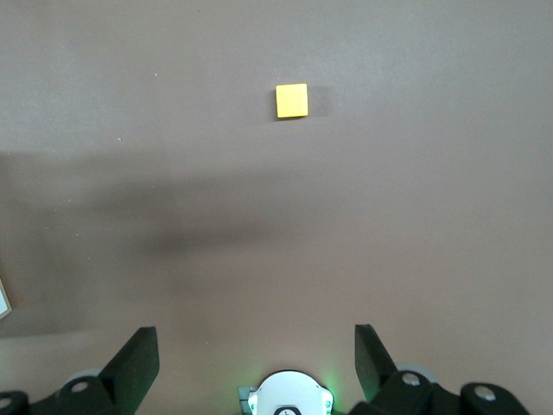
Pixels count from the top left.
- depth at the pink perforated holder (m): pink perforated holder not found
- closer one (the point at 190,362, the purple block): no purple block visible
- pixel of the block: 293,101
- the point at 314,220 camera depth (m): 0.64
- sensor-to-point at 222,112 distance (m): 0.59
